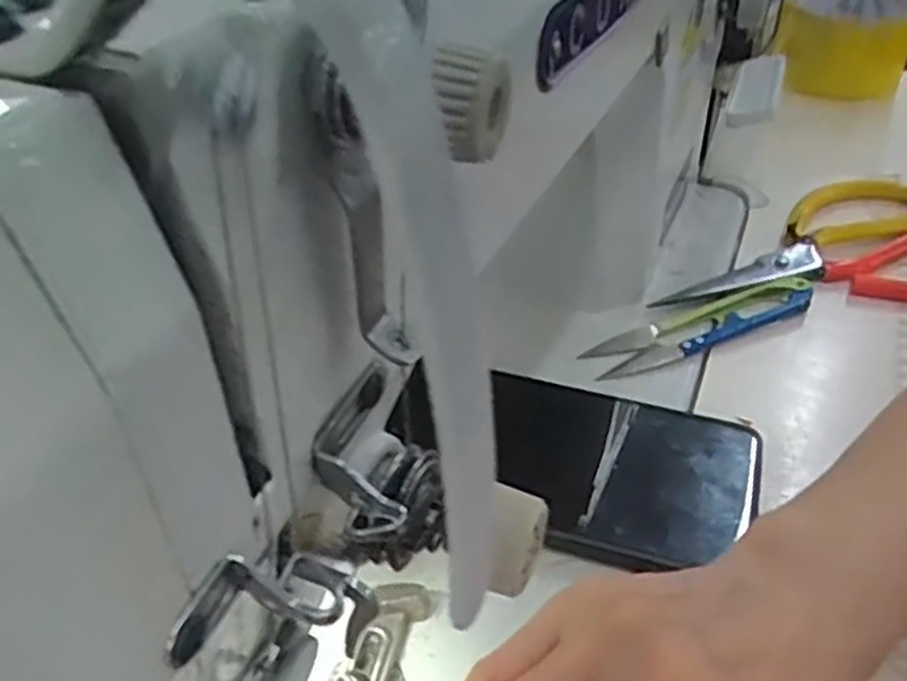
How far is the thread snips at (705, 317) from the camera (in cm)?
39.8
